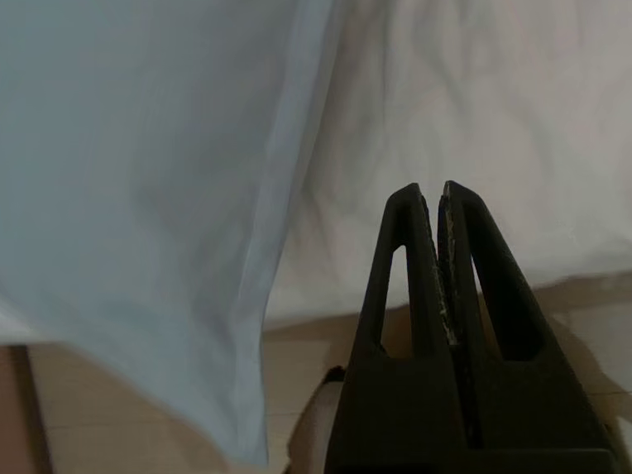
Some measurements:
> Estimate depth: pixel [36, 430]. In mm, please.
1459 mm.
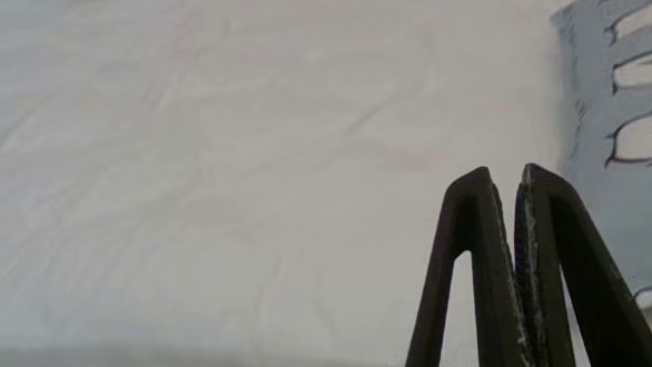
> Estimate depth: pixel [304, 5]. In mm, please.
1261 mm.
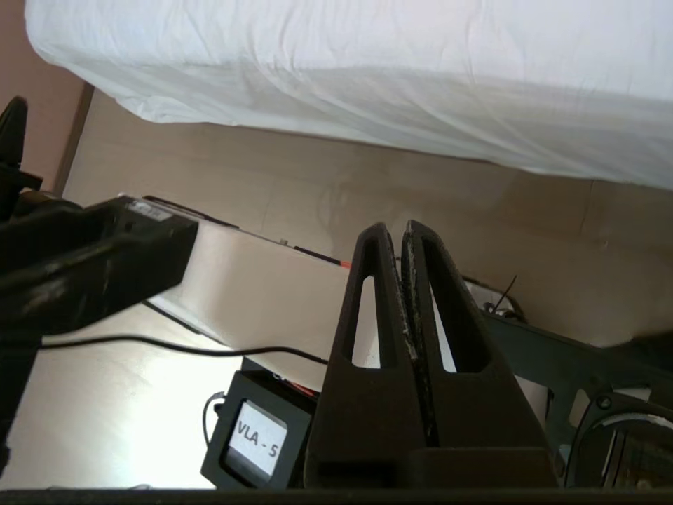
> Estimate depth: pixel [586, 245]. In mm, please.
982 mm.
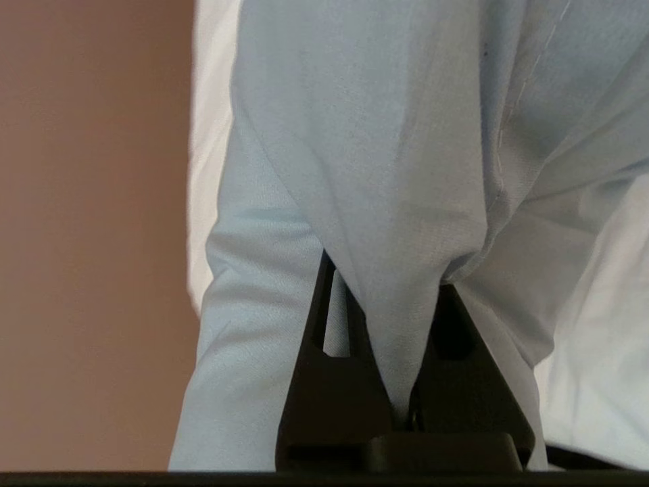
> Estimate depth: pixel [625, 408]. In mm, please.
326 mm.
